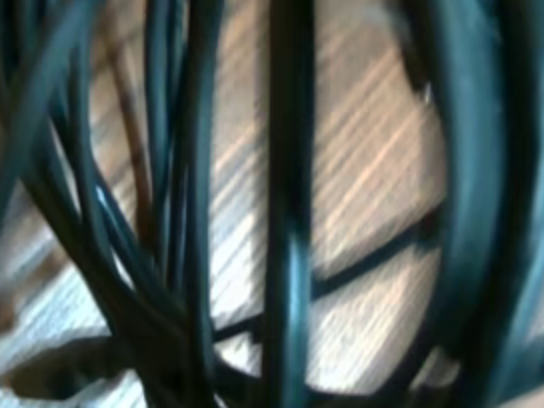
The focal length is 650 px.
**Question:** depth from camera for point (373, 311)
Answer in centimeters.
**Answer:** 20.2 cm

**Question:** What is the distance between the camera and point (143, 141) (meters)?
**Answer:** 0.141 m

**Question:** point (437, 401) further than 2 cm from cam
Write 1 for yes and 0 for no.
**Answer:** 1

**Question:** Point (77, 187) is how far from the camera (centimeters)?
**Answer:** 12.5 cm

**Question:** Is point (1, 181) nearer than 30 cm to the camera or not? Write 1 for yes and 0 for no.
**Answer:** 1

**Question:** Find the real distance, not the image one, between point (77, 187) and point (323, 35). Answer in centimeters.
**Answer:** 7.9 cm

